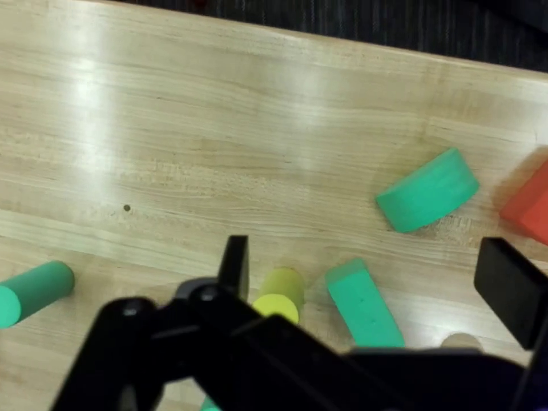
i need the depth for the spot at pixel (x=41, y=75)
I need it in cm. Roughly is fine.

40 cm.

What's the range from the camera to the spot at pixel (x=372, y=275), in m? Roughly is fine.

0.38 m.

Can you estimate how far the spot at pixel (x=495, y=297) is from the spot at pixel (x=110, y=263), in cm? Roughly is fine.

36 cm.

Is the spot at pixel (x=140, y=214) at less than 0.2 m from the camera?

No.

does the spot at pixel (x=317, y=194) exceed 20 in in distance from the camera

No.

